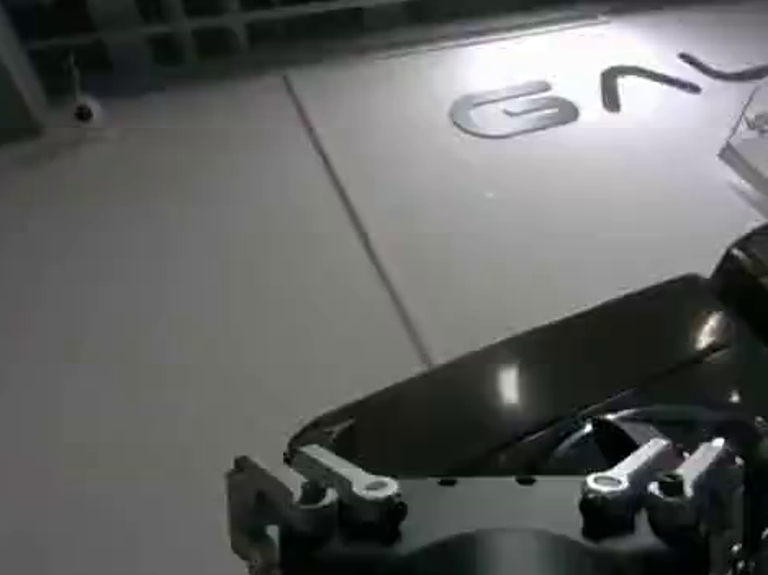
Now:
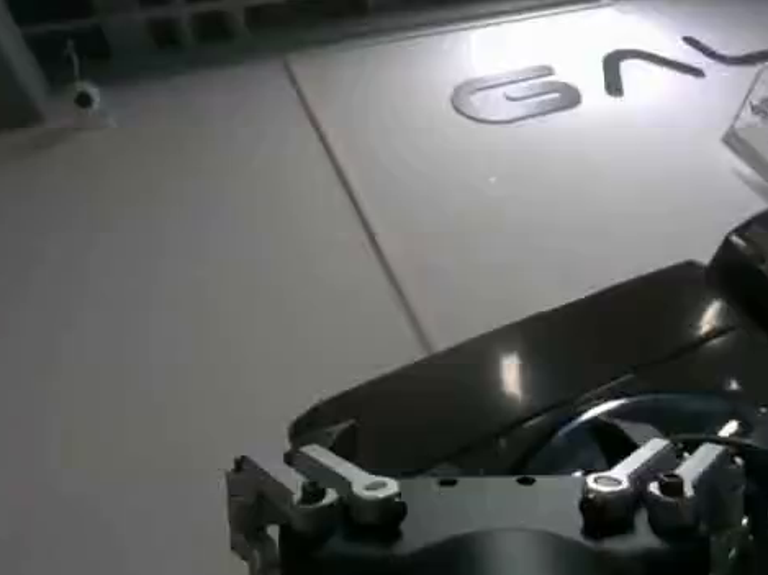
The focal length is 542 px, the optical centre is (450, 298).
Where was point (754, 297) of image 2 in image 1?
[756, 310]
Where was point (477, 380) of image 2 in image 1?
[476, 392]
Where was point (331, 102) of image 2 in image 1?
[330, 116]
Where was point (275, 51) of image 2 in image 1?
[276, 66]
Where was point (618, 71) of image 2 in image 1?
[615, 87]
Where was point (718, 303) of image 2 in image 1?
[719, 317]
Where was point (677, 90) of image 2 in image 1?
[673, 106]
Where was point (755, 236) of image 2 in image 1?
[756, 249]
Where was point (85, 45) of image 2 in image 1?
[85, 57]
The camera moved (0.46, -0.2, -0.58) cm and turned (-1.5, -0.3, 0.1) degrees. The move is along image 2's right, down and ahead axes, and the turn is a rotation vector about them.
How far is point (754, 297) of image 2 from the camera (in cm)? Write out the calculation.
Same point in image 1: (756, 310)
Lens distortion: small
Without the rotation = (756, 310) rotated by (1.5, 0.3, -0.1) degrees = (760, 295)
Parallax in x = 760 - 754 = 6 px, too small to triangulate
Depth by eye ≈ 82.4 cm
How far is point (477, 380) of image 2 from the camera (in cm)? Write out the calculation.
Same point in image 1: (476, 392)
Lens distortion: small
Without the rotation = (476, 392) rotated by (1.5, 0.3, -0.1) degrees = (479, 377)
Parallax in y = 377 - 380 = -3 px, too small to triangulate
Depth by eye ≈ 65.3 cm
